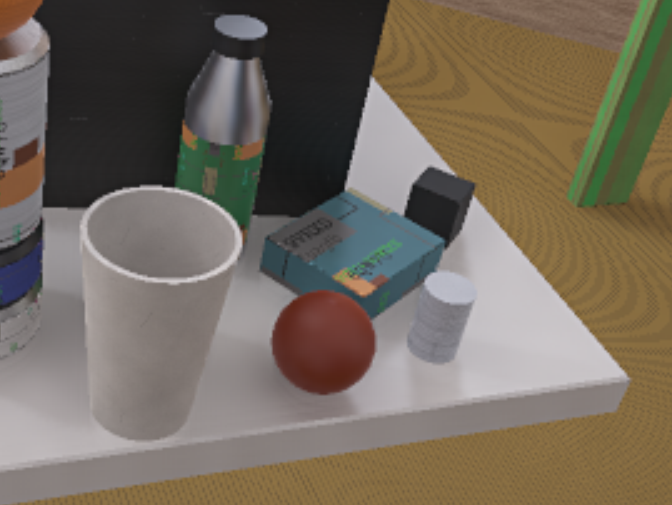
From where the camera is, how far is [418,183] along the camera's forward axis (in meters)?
0.760

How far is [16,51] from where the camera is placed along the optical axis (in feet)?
1.691

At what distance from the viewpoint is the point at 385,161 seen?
0.851 meters

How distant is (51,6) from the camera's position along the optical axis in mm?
642

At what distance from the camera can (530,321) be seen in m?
0.728

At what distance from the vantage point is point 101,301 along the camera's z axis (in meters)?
0.523

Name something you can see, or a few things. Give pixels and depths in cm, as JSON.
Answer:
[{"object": "cylinder", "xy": [440, 316], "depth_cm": 65.7}, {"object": "block", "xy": [440, 203], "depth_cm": 75.7}]

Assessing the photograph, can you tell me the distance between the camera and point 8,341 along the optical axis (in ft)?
1.957

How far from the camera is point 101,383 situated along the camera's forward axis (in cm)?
56.1
